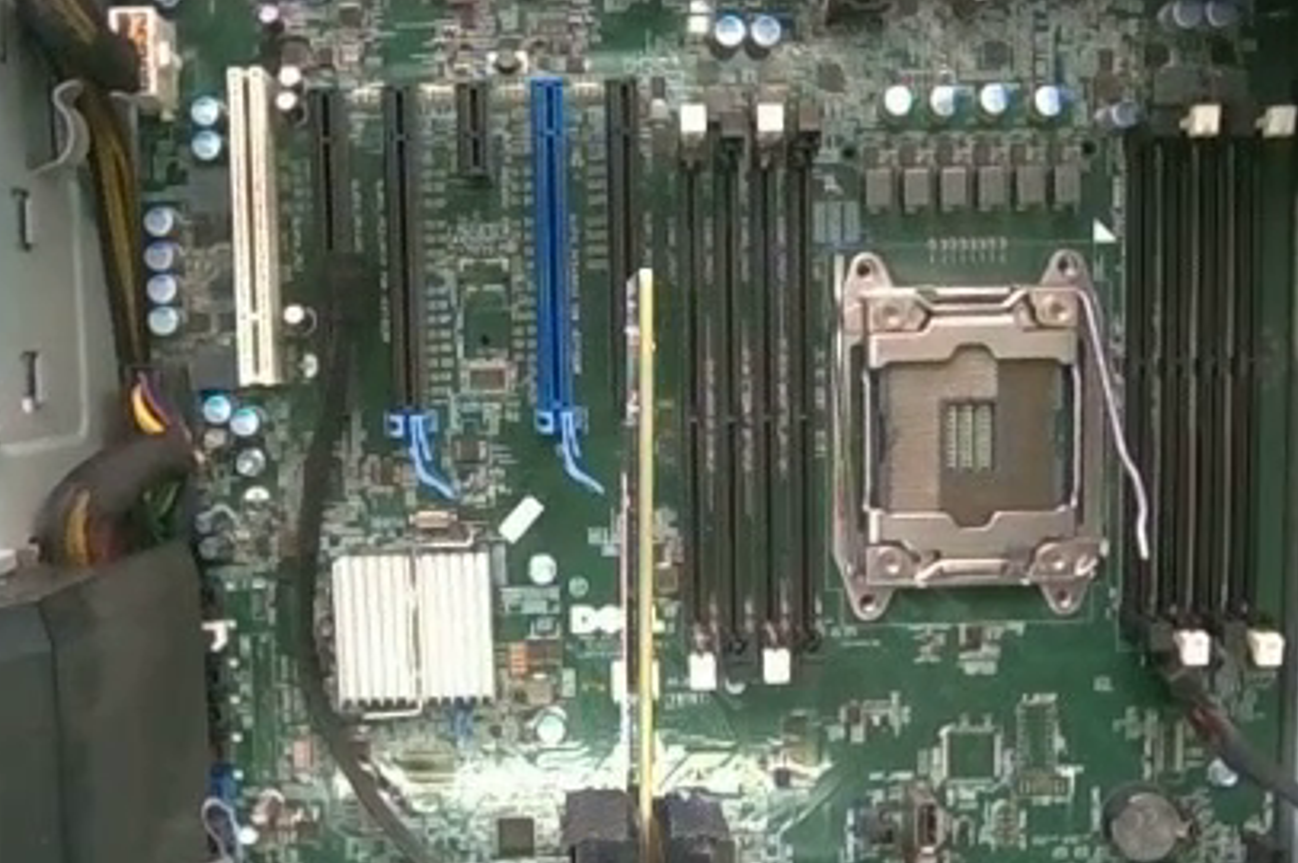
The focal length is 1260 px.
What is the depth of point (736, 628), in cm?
35.7
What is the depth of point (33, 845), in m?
0.24
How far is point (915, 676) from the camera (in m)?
0.36
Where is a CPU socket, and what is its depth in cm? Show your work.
Location: (970, 436)
Endpoints: (967, 290), (971, 588)
Span in pixels = √((971 - 967)² + (588 - 290)²) = 298 px
Actual span ≈ 8.3 cm
Distance = focal length · actual span / span in pixels = 1260 · 8.3 / 298 = 35.1 cm
